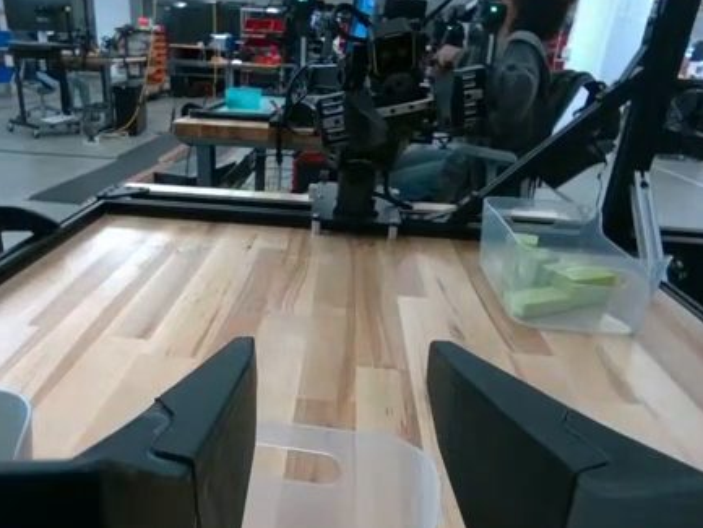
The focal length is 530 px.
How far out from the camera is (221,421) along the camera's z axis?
7.3 cm

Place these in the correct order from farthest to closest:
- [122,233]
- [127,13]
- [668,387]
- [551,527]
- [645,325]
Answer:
[127,13] → [122,233] → [645,325] → [668,387] → [551,527]

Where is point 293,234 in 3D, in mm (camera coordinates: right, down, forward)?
(-82, -40, 727)

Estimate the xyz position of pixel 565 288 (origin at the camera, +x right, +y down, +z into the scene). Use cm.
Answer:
(20.3, 2.4, 51.6)

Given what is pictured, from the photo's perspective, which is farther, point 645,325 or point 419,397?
point 645,325

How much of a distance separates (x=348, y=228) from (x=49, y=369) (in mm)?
449

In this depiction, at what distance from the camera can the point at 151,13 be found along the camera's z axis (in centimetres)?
430.3

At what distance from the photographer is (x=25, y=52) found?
4282mm

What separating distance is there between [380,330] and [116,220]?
1.468 feet

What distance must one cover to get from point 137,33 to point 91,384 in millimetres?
4706

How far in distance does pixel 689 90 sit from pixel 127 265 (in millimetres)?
784

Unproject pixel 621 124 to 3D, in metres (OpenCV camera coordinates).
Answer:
(0.379, -0.197, 0.774)

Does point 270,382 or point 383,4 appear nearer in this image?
point 270,382

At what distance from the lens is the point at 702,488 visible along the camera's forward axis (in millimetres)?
44

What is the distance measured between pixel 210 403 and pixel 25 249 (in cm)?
60.9

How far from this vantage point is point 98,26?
14.559 feet

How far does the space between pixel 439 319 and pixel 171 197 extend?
0.476 m

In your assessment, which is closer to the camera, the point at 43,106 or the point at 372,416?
the point at 372,416

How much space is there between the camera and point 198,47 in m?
4.279

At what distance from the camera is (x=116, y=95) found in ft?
14.525

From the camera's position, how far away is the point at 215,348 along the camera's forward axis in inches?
17.36

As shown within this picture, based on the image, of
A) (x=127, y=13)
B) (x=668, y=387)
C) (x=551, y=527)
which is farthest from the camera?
(x=127, y=13)

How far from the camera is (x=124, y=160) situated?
417.1 centimetres
